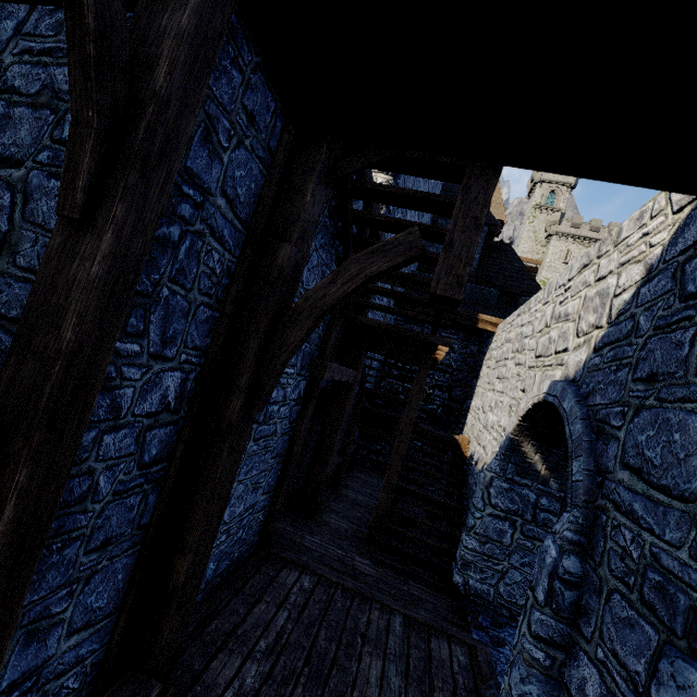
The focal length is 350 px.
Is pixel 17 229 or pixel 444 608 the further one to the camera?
pixel 444 608

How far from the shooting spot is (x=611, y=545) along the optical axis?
274 centimetres

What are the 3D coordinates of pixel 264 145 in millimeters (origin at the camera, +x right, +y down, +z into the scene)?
(-639, -1538, 2639)

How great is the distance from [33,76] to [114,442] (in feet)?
7.26

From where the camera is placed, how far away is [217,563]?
4246 millimetres

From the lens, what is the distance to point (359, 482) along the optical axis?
10688mm

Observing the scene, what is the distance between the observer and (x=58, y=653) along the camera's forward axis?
2.14 meters

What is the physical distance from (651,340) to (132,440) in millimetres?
4129

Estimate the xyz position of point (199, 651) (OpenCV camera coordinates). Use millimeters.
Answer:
(-1485, 3029, 3480)

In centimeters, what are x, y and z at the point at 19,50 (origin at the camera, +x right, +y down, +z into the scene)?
(-199, -180, 210)

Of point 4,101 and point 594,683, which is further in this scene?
point 594,683

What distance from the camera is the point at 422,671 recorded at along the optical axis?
162 inches

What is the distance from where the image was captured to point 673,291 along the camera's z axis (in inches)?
115

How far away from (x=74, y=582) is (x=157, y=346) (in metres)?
1.49

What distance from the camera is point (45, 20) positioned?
209 centimetres

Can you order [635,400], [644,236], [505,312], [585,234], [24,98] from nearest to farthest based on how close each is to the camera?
[24,98]
[635,400]
[644,236]
[505,312]
[585,234]

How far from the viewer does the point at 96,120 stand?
61.7 inches

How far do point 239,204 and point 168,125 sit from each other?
2.63ft

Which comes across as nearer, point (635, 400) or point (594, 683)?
point (594, 683)

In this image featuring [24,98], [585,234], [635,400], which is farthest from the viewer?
[585,234]

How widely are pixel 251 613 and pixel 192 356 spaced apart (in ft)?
11.5

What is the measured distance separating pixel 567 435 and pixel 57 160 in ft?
15.9

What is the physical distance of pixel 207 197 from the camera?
224cm
